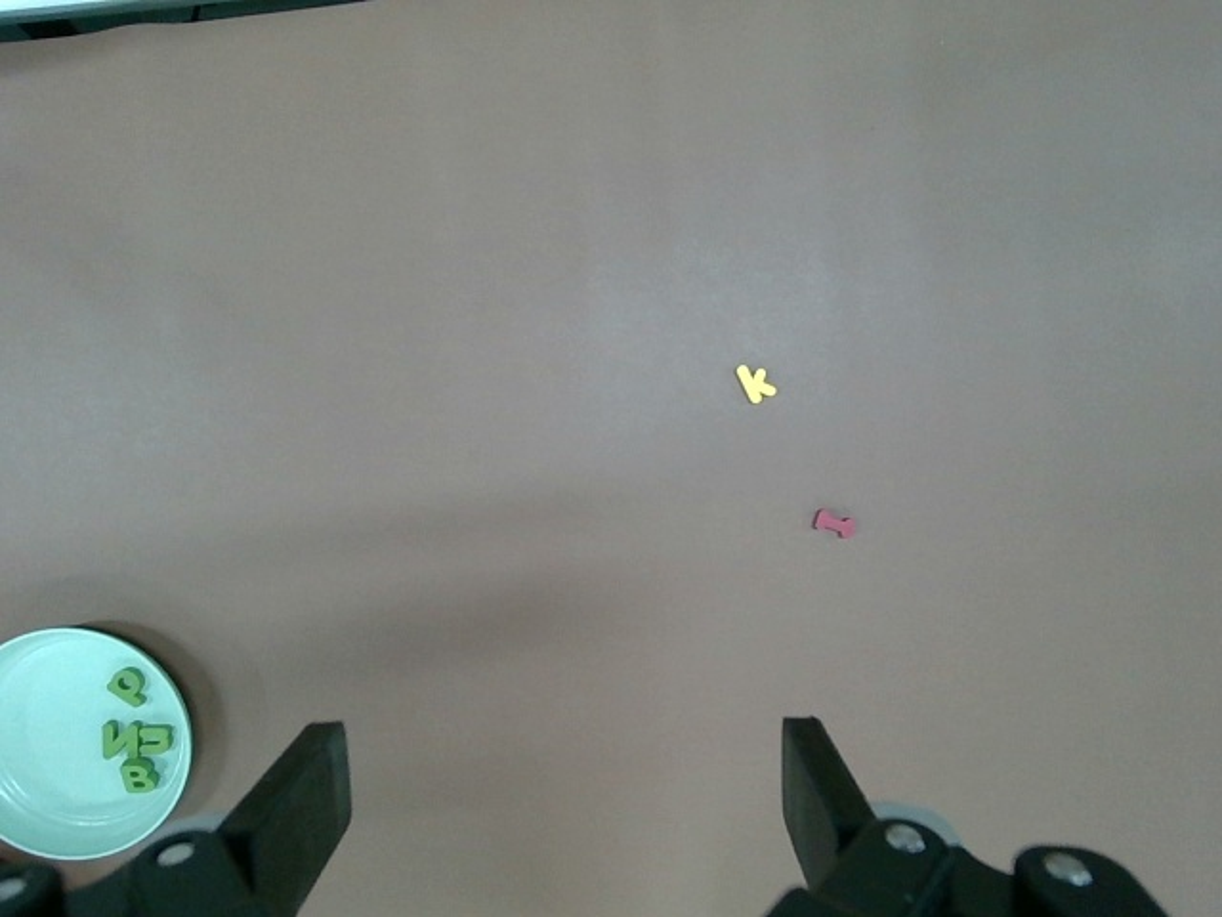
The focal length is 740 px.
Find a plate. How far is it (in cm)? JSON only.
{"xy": [96, 725], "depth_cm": 62.8}
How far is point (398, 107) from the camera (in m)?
0.601
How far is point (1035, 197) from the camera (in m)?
0.607
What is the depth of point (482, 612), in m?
0.632
